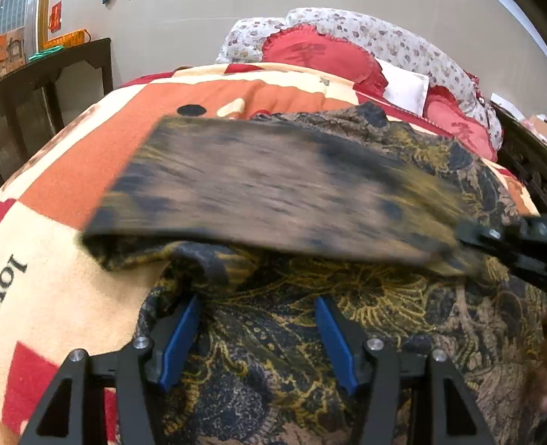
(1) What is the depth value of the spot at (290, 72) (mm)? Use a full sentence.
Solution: The camera sees the spot at (290, 72) at a depth of 324 millimeters.
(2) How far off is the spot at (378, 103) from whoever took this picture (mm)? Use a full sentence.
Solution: The spot at (378, 103) lies at roughly 333 millimeters from the camera.
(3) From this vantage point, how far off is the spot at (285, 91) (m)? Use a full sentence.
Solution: The estimated depth of the spot at (285, 91) from the camera is 0.262 meters.
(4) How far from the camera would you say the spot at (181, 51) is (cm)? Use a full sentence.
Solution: The camera sees the spot at (181, 51) at a depth of 99.1 centimeters.
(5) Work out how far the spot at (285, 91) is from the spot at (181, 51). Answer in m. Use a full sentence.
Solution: As the crow flies, the spot at (285, 91) to the spot at (181, 51) is 1.215 meters.
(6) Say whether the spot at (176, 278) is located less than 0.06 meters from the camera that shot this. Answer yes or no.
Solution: no
